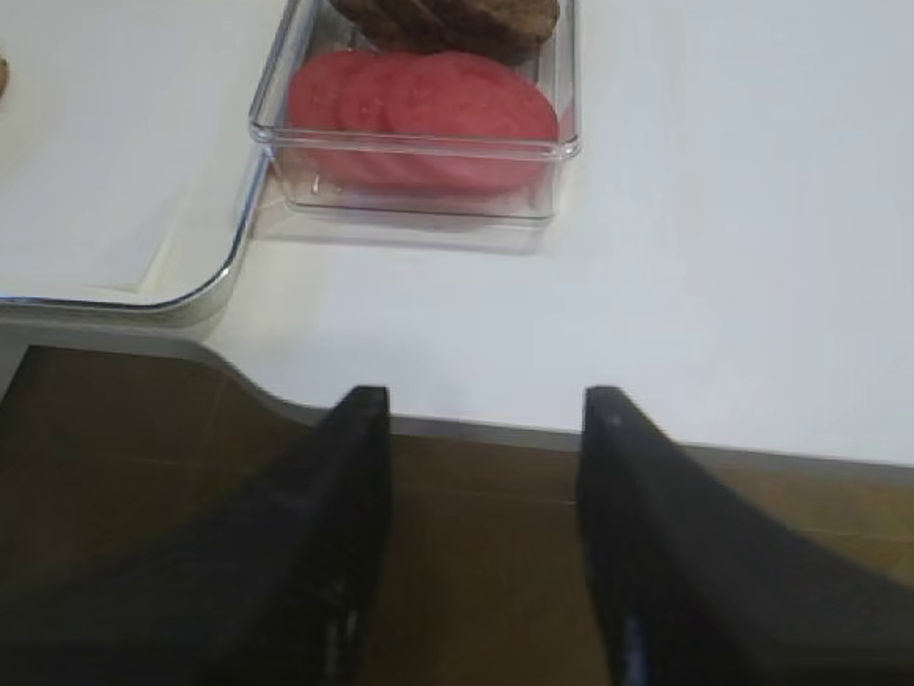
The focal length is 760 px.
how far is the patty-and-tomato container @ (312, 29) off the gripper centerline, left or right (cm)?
left 8.1
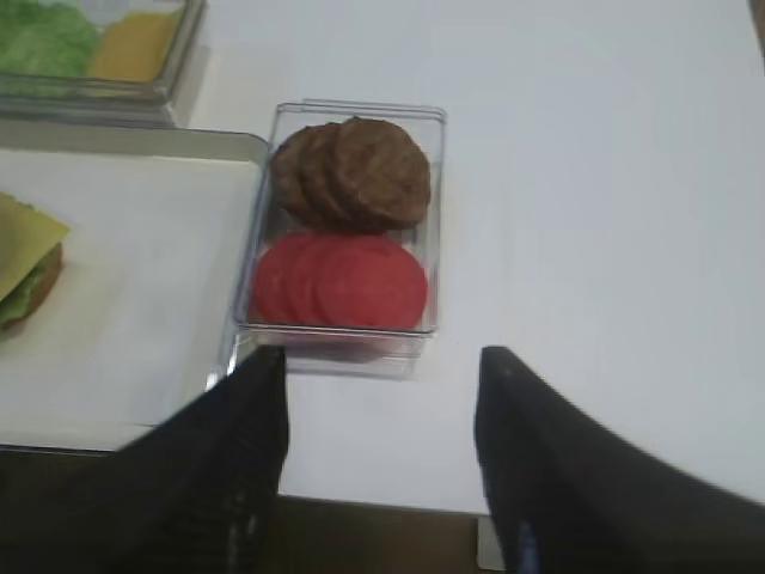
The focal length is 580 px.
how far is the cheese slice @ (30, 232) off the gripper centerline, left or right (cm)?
left 23.8
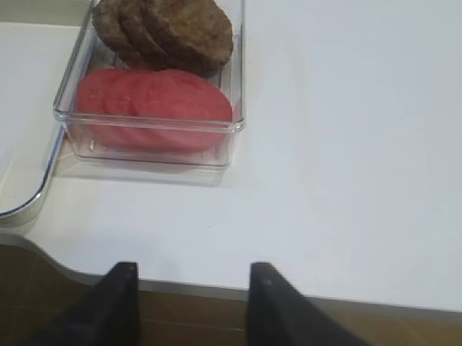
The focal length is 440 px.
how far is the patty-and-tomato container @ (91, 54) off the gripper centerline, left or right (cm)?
left 8.3
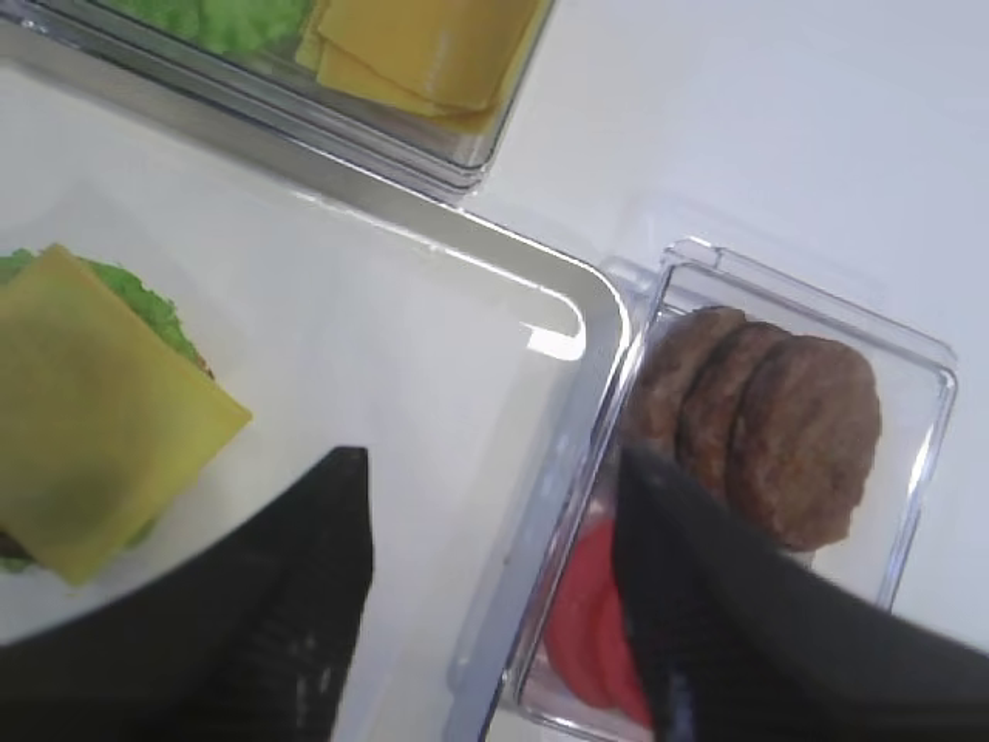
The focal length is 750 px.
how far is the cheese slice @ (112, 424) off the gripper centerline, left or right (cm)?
left 13.3
